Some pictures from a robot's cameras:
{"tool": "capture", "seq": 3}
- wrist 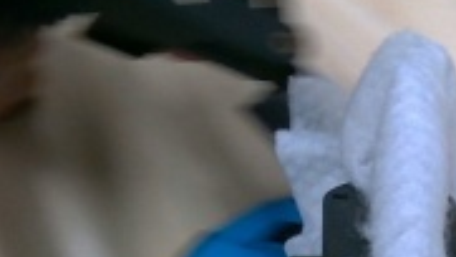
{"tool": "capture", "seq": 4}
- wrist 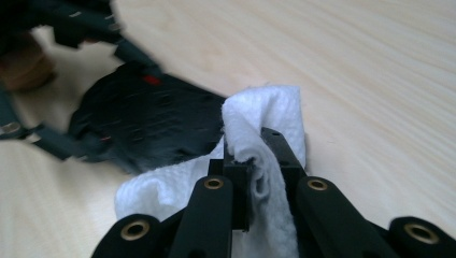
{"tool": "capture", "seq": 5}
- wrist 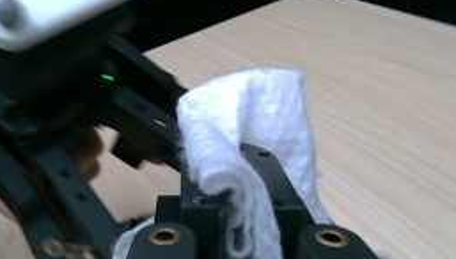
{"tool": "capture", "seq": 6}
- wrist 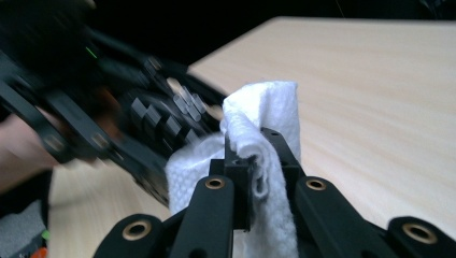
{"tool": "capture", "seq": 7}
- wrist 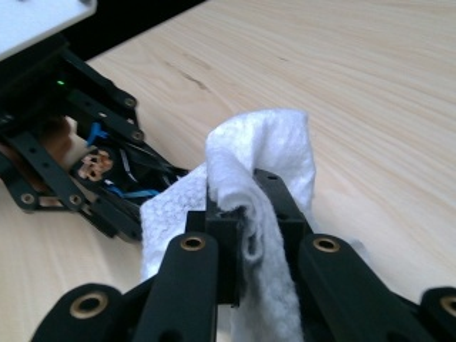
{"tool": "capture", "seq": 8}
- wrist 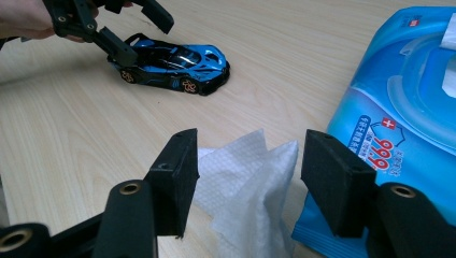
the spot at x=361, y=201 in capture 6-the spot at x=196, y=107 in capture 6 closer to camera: the spot at x=196, y=107 in capture 6
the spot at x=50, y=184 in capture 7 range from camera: 0.16 m
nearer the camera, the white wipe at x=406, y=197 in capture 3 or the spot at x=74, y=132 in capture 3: the white wipe at x=406, y=197 in capture 3
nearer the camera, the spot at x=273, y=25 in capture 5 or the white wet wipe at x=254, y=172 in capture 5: the white wet wipe at x=254, y=172 in capture 5
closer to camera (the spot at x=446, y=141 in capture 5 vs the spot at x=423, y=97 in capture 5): the spot at x=446, y=141 in capture 5
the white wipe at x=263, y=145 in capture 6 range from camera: 0.08 m
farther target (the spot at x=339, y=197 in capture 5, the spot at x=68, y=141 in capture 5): the spot at x=339, y=197 in capture 5
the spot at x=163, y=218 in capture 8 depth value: 0.07 m
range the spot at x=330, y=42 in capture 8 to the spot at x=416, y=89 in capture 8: 0.19 m
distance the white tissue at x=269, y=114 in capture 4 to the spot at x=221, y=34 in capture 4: 0.16 m
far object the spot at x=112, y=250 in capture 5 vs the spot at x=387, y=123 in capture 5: the spot at x=387, y=123 in capture 5
